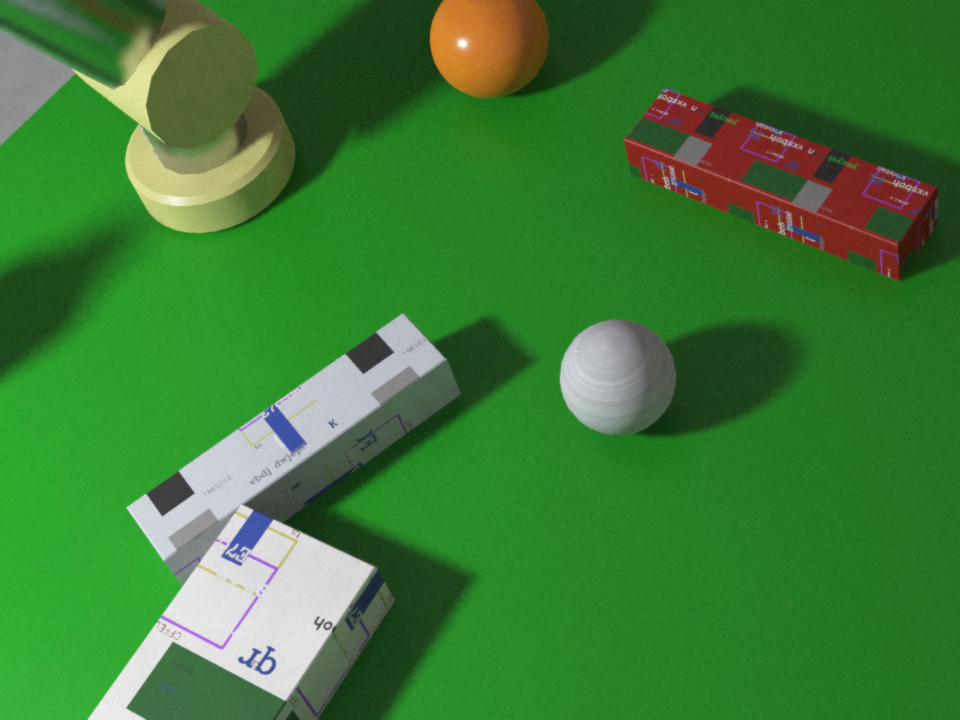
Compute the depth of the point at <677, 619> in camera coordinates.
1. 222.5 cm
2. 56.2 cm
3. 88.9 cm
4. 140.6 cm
3
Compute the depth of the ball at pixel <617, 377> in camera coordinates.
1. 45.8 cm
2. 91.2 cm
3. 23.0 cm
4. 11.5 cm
2
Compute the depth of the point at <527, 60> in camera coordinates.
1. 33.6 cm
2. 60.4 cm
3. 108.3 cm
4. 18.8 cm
3
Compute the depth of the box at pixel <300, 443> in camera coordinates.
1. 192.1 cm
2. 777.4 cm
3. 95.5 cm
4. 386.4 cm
3
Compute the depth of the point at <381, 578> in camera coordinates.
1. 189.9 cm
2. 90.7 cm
2
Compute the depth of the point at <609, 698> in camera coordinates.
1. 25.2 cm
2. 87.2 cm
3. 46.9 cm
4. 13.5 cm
2
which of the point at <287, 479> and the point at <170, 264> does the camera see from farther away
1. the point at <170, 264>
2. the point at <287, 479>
1
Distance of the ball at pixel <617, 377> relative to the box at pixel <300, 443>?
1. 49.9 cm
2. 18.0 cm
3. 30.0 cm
2
